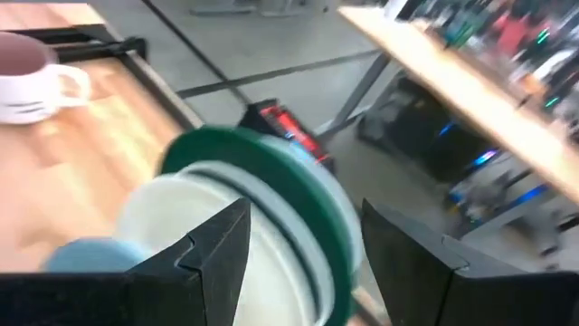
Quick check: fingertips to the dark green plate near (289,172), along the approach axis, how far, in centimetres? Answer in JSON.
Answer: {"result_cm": 11.8}
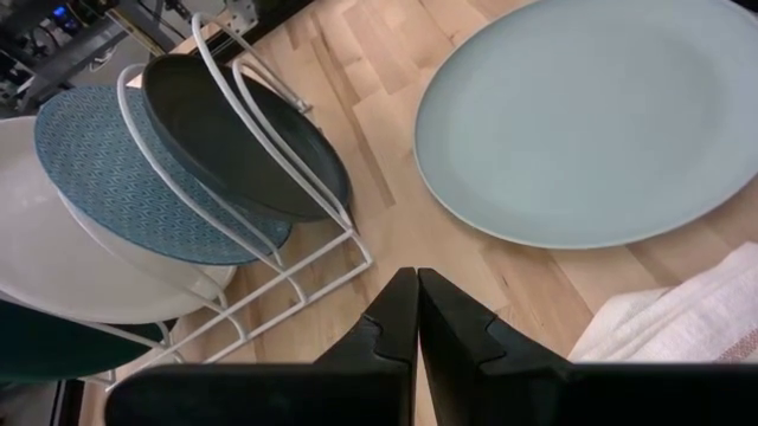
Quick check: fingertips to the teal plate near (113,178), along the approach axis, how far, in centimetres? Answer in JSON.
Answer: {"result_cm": 18.4}
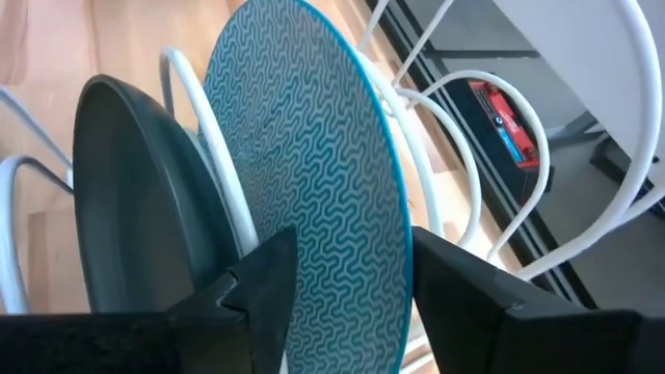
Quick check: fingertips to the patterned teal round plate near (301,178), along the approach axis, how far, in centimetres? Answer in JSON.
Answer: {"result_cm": 0.7}
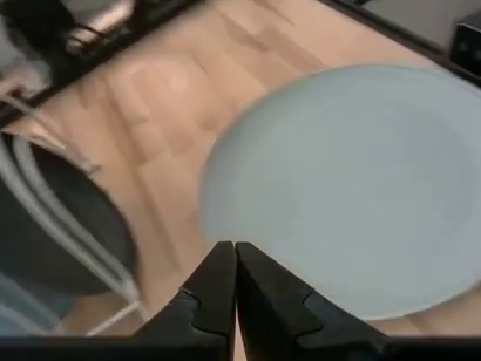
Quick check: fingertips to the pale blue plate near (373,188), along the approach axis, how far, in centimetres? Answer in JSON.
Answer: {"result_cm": 21.2}
